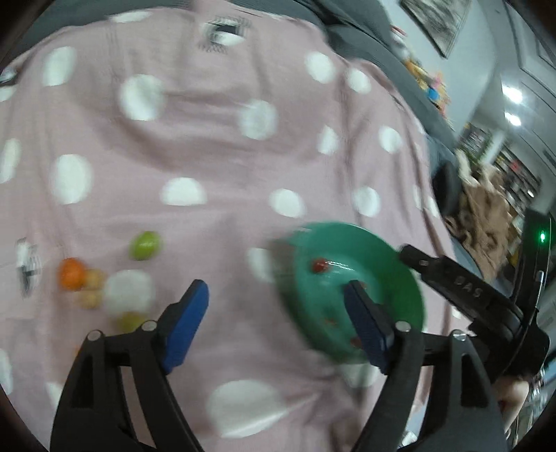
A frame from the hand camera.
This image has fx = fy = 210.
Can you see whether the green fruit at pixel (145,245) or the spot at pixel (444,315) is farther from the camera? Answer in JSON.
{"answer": "spot at pixel (444,315)"}

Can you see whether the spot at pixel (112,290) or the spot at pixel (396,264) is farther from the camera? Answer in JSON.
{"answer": "spot at pixel (396,264)"}

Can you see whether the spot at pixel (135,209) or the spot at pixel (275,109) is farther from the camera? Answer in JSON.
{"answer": "spot at pixel (275,109)"}

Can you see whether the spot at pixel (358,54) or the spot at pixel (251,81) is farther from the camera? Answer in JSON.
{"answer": "spot at pixel (358,54)"}

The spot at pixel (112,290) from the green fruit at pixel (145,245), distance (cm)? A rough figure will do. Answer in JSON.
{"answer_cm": 7}

